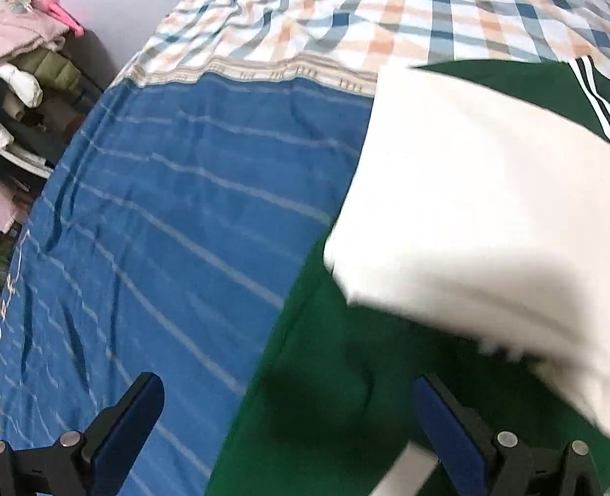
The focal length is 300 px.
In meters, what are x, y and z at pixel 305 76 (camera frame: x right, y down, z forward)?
(0.003, -0.188, 0.292)

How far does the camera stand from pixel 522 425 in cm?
11.1

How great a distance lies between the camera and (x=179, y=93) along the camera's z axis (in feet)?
1.214

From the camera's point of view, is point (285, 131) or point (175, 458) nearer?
point (175, 458)

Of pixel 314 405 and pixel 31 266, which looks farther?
pixel 31 266

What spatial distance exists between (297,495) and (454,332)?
5.08 inches

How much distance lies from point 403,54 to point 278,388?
1.101 feet

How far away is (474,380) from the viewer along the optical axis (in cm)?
13.3

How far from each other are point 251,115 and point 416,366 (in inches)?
10.70

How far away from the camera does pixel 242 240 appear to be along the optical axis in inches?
8.71

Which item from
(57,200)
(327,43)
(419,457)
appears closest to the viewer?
(419,457)

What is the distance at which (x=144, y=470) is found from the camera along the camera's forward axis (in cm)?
16.3

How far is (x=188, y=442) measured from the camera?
0.542 ft

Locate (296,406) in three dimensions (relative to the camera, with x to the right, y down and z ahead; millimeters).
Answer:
(-4, 88, 152)

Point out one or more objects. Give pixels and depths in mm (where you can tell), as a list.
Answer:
- plaid quilt (332, 15)
- green jacket (332, 394): 150 mm
- striped collar (599, 97)
- blue striped bed sheet (184, 246): 241 mm

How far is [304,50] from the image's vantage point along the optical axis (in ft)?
1.038

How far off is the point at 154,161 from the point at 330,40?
26.0 centimetres

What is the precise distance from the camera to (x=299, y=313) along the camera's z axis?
6.96 inches
